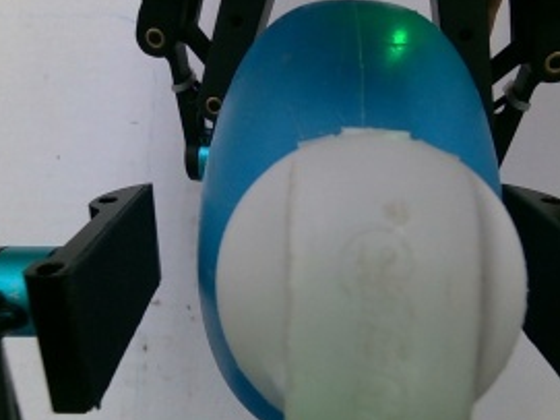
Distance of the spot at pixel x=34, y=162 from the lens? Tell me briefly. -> 0.318 m or so.
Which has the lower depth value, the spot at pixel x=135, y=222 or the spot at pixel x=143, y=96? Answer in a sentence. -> The spot at pixel x=135, y=222 is closest.
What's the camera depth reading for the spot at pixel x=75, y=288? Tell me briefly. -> Estimated at 0.072 m.
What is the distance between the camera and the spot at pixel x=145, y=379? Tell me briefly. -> Looks like 0.308 m.
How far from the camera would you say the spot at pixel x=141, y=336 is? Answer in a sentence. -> It's 0.308 m away.
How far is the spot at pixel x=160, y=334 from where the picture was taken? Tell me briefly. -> 0.307 m from the camera.
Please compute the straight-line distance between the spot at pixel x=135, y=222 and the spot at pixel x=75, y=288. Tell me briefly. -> roughly 0.027 m
